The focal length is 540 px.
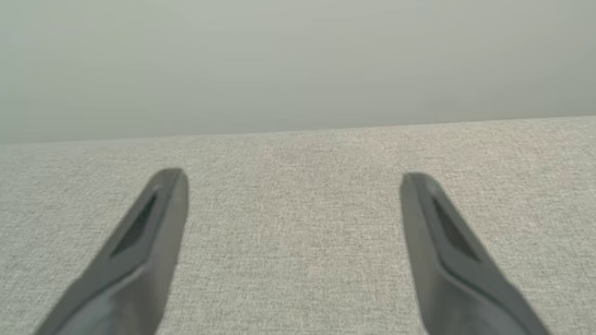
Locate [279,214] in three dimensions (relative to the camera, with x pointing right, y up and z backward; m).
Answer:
(-0.012, -0.031, -0.354)

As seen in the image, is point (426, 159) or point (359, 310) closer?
point (359, 310)

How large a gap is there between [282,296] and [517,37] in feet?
1.49

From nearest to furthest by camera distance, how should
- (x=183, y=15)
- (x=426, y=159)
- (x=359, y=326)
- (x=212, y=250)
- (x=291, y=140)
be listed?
1. (x=359, y=326)
2. (x=212, y=250)
3. (x=426, y=159)
4. (x=291, y=140)
5. (x=183, y=15)

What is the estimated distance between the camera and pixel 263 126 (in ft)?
2.34

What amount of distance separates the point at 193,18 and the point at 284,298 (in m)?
0.45

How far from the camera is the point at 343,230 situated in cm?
33.5

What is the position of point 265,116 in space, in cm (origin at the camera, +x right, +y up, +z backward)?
(-4.3, 6.7, -70.4)

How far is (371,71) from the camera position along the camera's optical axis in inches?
25.51

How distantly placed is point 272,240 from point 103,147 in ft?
0.74

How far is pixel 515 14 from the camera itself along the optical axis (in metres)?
0.59

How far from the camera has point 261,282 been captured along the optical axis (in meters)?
0.30

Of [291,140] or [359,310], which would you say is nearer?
[359,310]

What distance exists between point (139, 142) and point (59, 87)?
0.32 meters

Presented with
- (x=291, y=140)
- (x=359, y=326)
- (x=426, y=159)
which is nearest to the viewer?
(x=359, y=326)

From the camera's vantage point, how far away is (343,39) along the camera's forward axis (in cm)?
63.0

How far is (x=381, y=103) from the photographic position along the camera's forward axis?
669 millimetres

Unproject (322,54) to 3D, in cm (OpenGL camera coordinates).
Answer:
(2.9, 13.7, -64.4)

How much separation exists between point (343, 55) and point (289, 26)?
0.238ft

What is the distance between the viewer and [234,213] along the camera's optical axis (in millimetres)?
358

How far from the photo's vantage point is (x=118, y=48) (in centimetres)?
68.1

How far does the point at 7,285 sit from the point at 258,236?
15.1cm
